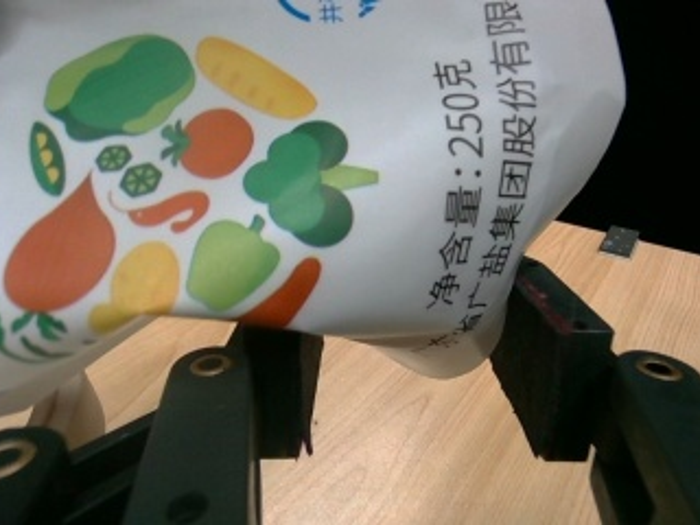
The bag at (278,165) and pixel (99,95) are 0.025 m apart.
The distance from the camera to the bag at (278,165) comes out to 0.061 m.
The image puts pixel (392,440) at a depth of 0.202 m.
